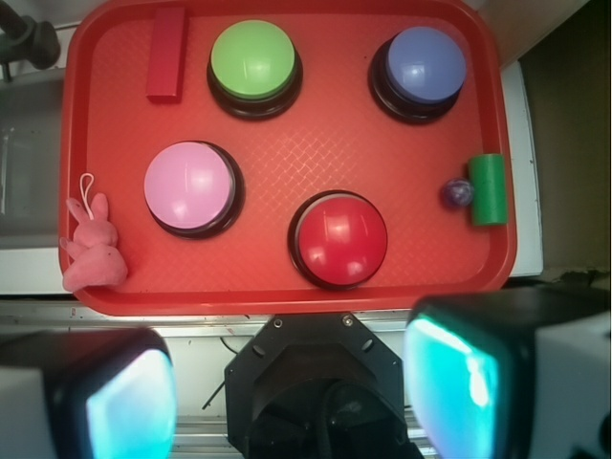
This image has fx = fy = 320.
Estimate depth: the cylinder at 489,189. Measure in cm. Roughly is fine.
27 centimeters
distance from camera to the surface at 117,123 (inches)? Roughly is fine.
11 inches
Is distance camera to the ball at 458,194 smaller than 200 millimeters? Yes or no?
No
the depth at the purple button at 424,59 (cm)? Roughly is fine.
26 centimeters
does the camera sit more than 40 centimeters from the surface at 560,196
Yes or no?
No
